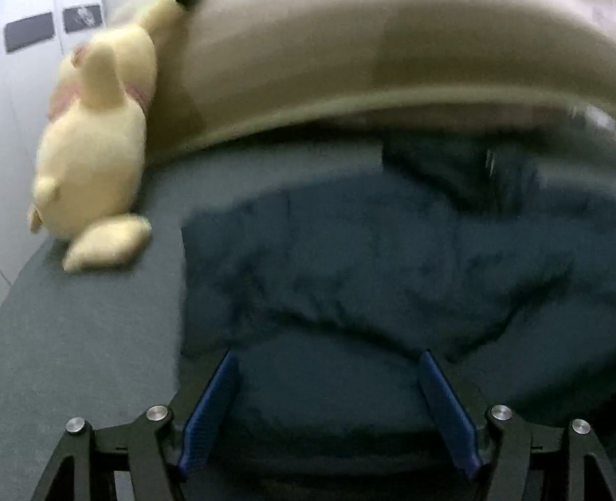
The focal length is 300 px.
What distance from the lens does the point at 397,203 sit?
24.0 centimetres

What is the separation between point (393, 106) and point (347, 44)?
133 mm

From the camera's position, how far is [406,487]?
100 millimetres

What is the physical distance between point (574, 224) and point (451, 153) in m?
0.137

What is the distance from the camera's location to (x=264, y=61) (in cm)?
40.6

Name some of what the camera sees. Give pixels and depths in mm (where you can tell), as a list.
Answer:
- jacket [401, 269]
- bed [82, 354]: 186 mm

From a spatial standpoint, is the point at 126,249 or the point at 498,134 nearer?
the point at 126,249

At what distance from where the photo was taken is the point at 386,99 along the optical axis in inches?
16.66

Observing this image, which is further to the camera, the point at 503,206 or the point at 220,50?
the point at 220,50

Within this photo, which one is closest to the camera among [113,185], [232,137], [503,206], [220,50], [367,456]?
[367,456]

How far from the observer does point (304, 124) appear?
497mm

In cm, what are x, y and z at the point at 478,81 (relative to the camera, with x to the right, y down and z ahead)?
(26.8, -28.3, 37.7)

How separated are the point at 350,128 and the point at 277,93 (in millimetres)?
134

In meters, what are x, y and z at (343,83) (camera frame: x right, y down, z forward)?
(0.050, -0.262, 0.418)

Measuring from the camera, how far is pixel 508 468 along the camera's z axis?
0.149ft

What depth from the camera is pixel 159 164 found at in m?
0.463

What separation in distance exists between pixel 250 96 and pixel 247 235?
1.115ft

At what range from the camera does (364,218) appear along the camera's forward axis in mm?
222
